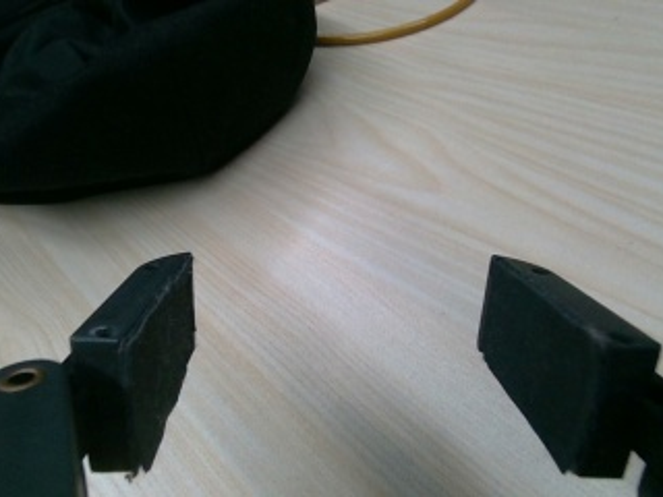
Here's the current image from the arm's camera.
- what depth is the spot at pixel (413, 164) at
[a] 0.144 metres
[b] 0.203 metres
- b
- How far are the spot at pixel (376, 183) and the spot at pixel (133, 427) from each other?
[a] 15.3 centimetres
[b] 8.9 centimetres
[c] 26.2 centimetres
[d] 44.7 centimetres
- a
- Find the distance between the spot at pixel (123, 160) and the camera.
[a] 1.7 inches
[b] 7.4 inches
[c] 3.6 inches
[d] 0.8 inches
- b
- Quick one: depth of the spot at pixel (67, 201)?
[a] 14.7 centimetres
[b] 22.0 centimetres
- b
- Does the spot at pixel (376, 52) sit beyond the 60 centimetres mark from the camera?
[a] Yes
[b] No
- b
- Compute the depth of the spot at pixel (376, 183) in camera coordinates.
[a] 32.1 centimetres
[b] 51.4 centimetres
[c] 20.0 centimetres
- c
